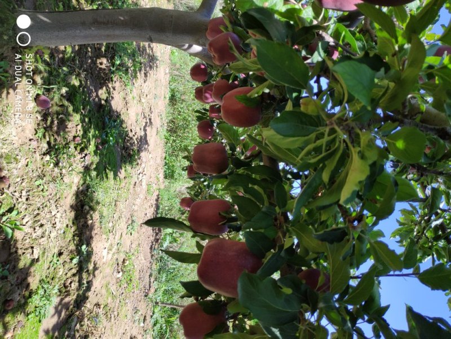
| farther item, the red apple at (225, 265) vs the green leaf at (406, 76) | The red apple |
| range to the surface at (275, 225) | 549 mm |
| the surface at (362, 155) observed depth | 443 mm |
| true distance the green leaf at (406, 76) to the red apple at (225, 265) | 311 mm |
| depth of the surface at (331, 249) | 507 mm |
